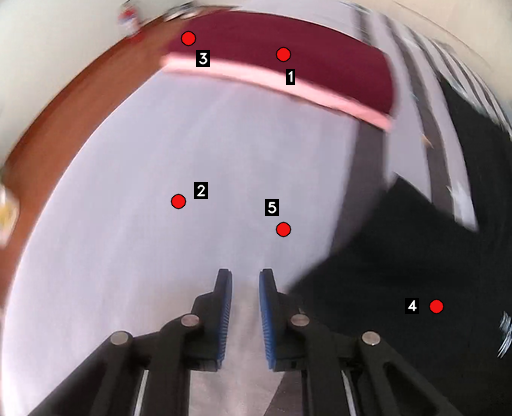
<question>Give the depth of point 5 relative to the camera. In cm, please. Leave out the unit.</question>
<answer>19.7</answer>
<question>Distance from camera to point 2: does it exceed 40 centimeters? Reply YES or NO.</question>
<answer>NO</answer>
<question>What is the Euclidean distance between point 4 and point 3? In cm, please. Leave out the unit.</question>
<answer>44.1</answer>
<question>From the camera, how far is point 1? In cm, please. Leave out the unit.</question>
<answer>24.3</answer>
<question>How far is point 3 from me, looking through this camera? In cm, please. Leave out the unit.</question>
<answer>26.4</answer>
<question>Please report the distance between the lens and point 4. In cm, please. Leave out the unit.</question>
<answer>16.1</answer>
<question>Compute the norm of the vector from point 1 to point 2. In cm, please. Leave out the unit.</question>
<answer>21.3</answer>
